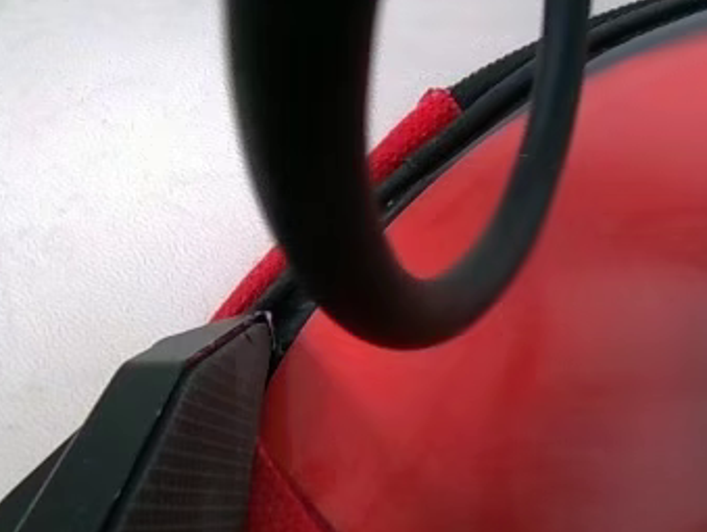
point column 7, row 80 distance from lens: 14.9 cm
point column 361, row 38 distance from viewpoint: 5.5 cm
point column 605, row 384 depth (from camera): 9.6 cm
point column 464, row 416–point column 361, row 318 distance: 3.1 cm
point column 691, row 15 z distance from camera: 11.5 cm
